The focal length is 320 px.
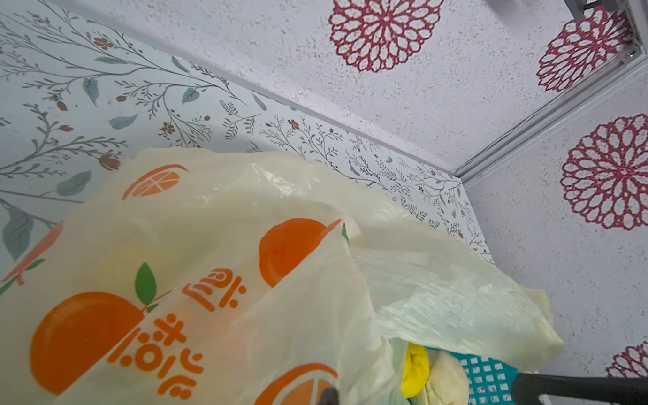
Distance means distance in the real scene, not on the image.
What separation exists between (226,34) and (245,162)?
30.7cm

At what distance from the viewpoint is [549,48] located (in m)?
0.563

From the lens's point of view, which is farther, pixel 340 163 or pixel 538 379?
pixel 340 163

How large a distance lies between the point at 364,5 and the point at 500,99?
36.7 centimetres

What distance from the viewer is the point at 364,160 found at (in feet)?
1.855

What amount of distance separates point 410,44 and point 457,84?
0.142 m

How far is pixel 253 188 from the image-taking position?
216mm

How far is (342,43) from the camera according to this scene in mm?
497

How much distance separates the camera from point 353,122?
0.613m

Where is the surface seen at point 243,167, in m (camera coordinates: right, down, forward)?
(-0.054, -0.021, 0.221)

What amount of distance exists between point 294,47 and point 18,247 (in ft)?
1.282

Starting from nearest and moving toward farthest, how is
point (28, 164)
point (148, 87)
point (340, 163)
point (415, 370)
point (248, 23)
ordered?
point (28, 164) → point (415, 370) → point (148, 87) → point (248, 23) → point (340, 163)

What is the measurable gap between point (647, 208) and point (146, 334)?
2.560 feet

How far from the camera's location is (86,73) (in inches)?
13.30

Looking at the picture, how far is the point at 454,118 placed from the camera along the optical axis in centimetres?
66.9

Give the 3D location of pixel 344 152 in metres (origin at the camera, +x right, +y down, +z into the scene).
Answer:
(0.036, -0.077, 0.539)

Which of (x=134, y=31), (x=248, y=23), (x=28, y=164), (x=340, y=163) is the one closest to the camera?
(x=28, y=164)

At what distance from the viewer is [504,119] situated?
0.696 m

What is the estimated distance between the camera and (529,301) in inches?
7.35

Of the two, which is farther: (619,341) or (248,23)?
(619,341)

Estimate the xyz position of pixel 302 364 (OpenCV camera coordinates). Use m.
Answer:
(-0.008, 0.056, 0.114)

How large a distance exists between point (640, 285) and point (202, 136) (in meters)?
0.756

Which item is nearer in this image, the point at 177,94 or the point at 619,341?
the point at 177,94
